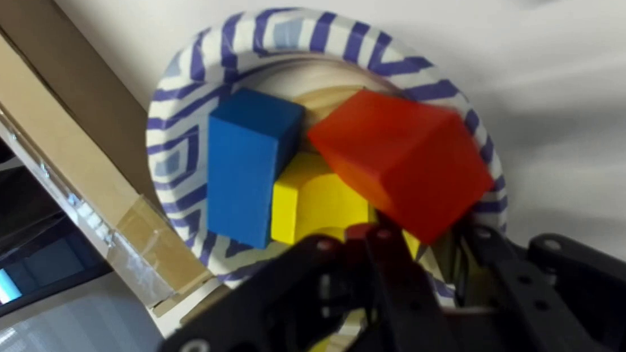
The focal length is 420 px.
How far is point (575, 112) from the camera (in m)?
0.139
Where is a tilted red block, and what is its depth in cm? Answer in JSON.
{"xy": [436, 174], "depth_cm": 11.6}
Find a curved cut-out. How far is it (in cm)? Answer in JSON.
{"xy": [329, 205], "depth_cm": 15.2}
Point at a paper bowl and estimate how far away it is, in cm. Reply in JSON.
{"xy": [283, 33], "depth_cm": 11.3}
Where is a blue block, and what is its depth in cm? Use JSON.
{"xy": [241, 177], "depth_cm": 15.2}
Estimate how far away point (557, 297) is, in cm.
9.2
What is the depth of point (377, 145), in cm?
11.9
